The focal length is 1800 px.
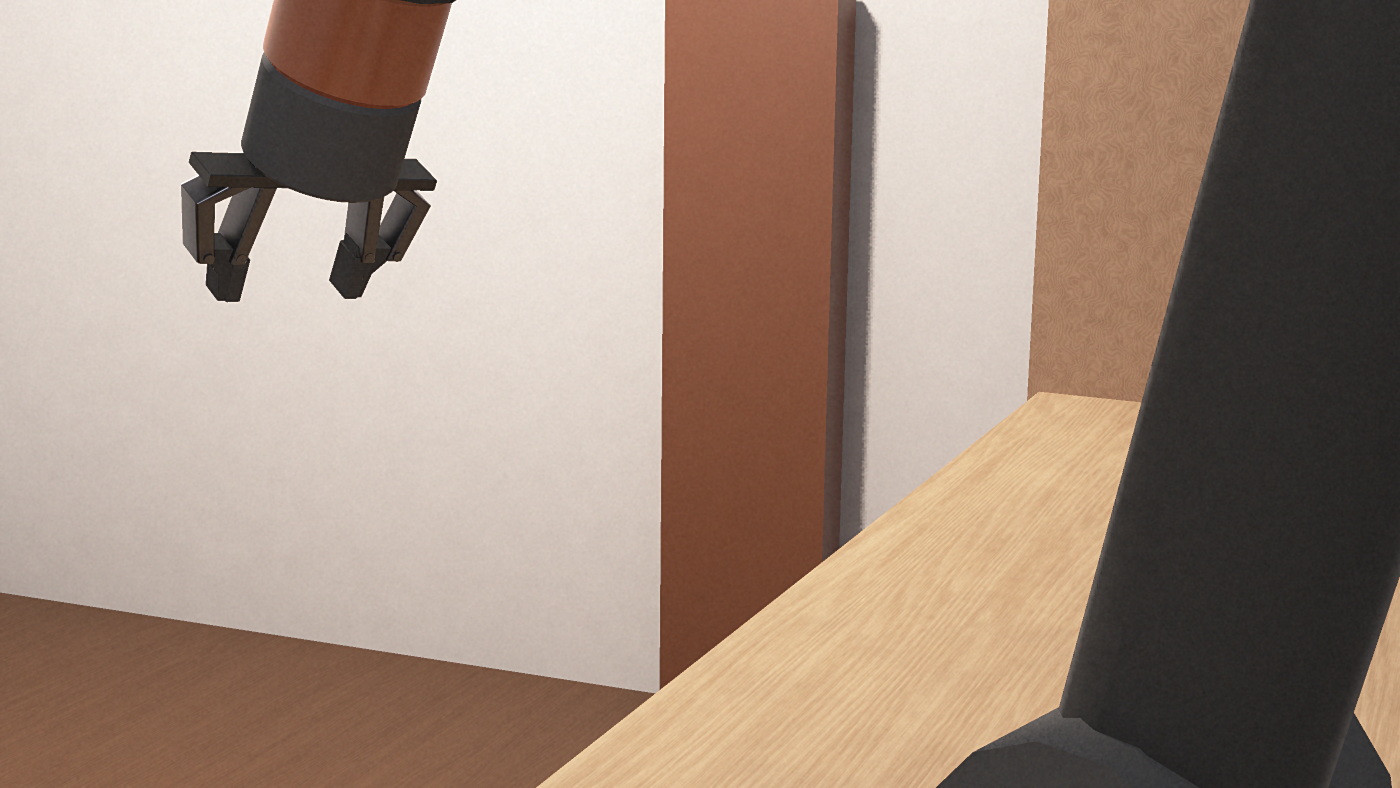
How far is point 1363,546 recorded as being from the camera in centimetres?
47.1

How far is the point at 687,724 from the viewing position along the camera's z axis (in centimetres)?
101.6

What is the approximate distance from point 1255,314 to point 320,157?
424mm

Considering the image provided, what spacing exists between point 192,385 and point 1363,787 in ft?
10.801

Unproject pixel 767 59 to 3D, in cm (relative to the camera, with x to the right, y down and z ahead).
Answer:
(11.1, -54.8, 295.2)

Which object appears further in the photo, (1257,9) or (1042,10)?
(1042,10)

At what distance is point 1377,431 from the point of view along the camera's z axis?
457 millimetres

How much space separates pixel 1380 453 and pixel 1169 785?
4.22 inches

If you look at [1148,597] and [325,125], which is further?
[325,125]

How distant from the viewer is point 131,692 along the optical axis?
3.349 meters

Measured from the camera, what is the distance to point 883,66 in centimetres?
298.5

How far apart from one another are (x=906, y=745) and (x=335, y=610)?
8.992 feet

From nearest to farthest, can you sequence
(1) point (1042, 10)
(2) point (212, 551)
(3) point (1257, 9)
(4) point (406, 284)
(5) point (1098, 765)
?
(3) point (1257, 9) → (5) point (1098, 765) → (1) point (1042, 10) → (4) point (406, 284) → (2) point (212, 551)

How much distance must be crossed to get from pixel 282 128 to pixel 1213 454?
431 millimetres

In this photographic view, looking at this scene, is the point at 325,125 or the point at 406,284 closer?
the point at 325,125

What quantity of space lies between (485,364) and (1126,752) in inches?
114.61

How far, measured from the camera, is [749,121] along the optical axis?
2.986 metres

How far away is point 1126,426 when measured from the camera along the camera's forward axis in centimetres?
172.3

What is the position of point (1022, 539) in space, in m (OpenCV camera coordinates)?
(0.244, 0.110, 1.365)

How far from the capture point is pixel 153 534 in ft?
12.166

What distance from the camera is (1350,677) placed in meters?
0.491

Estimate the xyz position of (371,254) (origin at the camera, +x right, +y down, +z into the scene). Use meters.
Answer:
(-0.149, -0.063, 0.819)

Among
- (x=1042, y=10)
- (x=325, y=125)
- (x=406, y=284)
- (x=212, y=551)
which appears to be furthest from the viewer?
(x=212, y=551)
